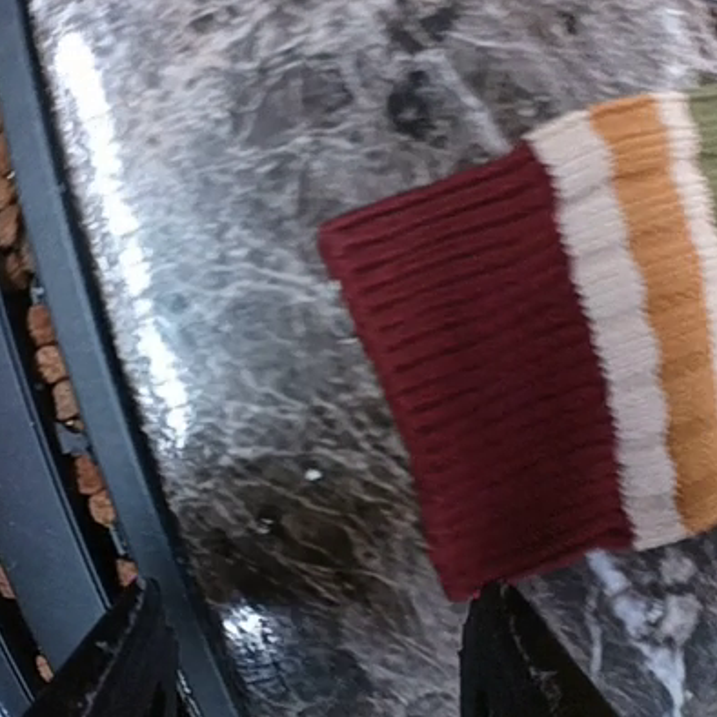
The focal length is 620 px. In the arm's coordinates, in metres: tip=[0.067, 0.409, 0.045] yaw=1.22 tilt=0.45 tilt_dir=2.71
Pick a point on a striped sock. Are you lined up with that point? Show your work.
Striped sock: at (632, 319)
Where the gripper would land: (311, 534)
Error right in the image ≈ 0.057 m
Error up in the image ≈ 0.040 m
Image right, in the arm's axes = (cos(yaw), sin(yaw)) = (cos(1.22), sin(1.22)) = (0.344, 0.939)
Image up, in the arm's axes = (-sin(yaw), cos(yaw)) = (-0.939, 0.344)
Move = error right × image right + error up × image up = 0.057 × (0.344, 0.939) + 0.040 × (-0.939, 0.344) = (-0.018, 0.067) m
Target = tip + move = (0.067, 0.409) + (-0.018, 0.067) = (0.049, 0.476) m
Length of the move = √((-0.018)² + 0.067²) = 0.069 m
Lined up (within 0.02 m)? 0.069 ≥ 0.02, so no
